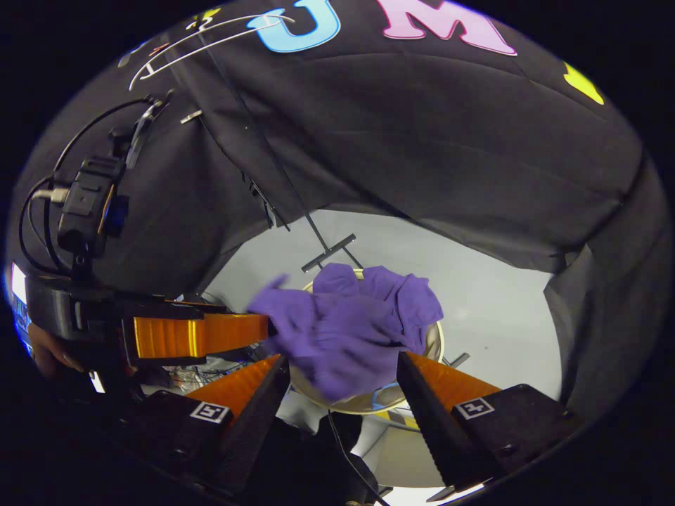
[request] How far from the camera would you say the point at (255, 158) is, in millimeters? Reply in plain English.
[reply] The point at (255, 158) is at a depth of 867 mm.
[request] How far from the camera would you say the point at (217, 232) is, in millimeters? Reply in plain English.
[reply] The point at (217, 232) is at a depth of 1103 mm.
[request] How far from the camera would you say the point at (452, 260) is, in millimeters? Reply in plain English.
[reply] The point at (452, 260) is at a depth of 766 mm.
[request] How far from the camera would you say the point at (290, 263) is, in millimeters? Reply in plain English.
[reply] The point at (290, 263) is at a depth of 969 mm.
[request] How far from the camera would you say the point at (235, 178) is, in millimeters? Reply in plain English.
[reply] The point at (235, 178) is at a depth of 955 mm.
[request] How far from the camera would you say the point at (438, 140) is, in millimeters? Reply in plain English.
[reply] The point at (438, 140) is at a depth of 522 mm.
